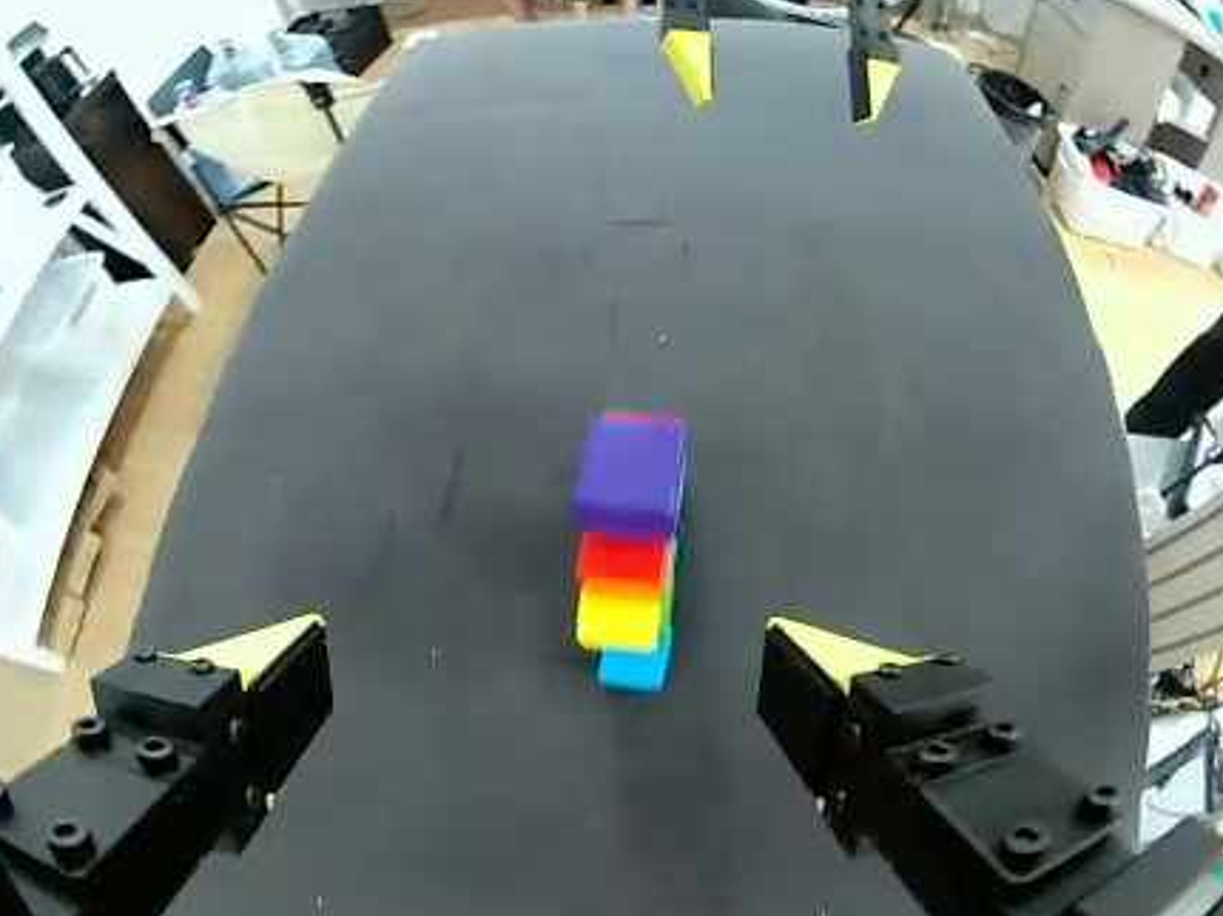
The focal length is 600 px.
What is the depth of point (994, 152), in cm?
41.6
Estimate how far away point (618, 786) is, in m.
0.252
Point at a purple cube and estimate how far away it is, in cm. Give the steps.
Position in the image: (632, 473)
Edge pixels: (580, 467), (681, 484)
Apparent span = √((681 - 580)² + (484 - 467)²) = 102 px
True span ≈ 3.5 cm
Distance from the camera = focal length · true span / apparent span = 600 · 3.5 / 102 = 20.6 cm
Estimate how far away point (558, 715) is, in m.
0.275
